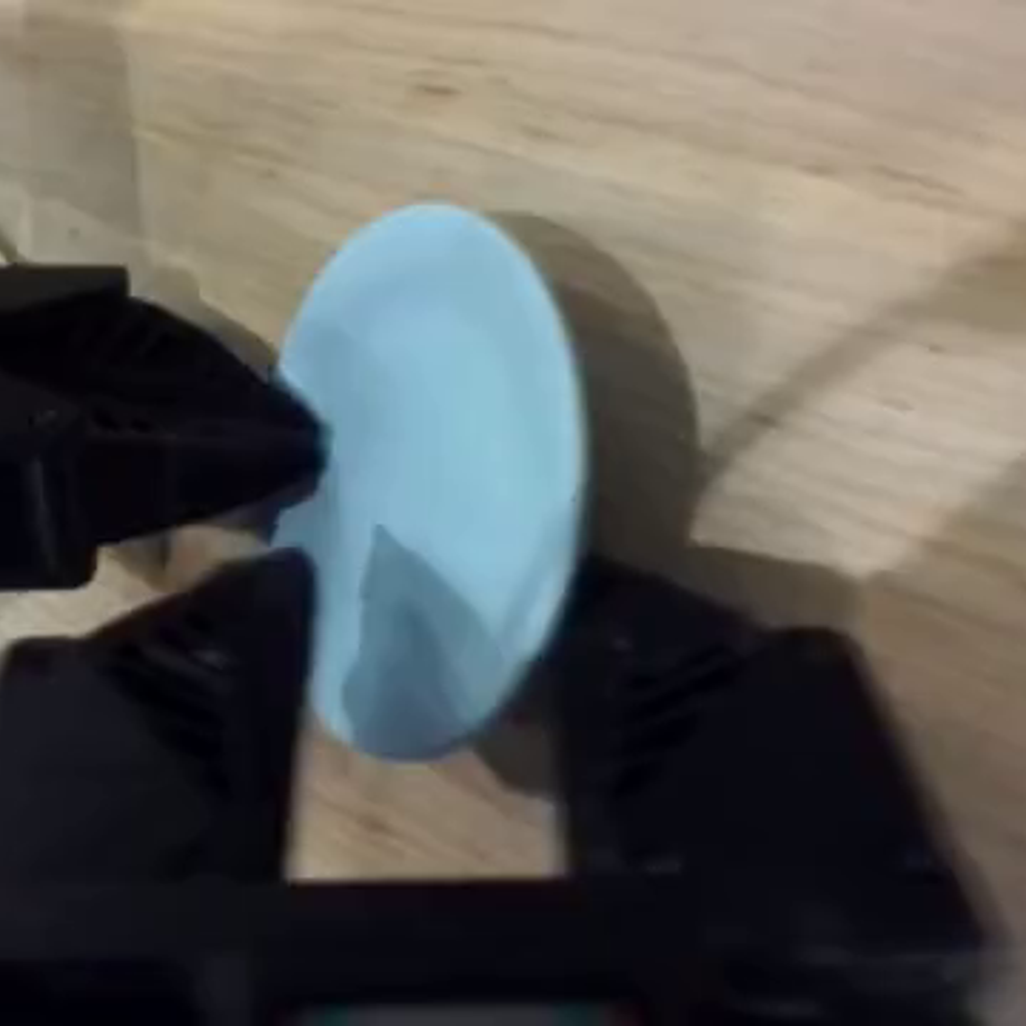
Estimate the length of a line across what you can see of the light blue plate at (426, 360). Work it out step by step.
Real size ≈ 11.3 cm
Edges: (422, 757), (440, 205)
Size in the image = √((440 - 422)² + (757 - 205)²) = 552 px
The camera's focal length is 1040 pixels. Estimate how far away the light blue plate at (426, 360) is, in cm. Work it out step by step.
Distance = focal length × real size / size in the image = 1040 × 11.3 / 552 = 21.3 cm
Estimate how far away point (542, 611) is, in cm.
18.9
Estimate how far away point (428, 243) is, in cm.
21.5
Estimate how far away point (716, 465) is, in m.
0.209
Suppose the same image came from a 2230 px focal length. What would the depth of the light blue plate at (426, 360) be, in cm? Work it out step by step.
Distance = focal length × real size / size in the image = 2230 × 11.3 / 552 = 45.7 cm
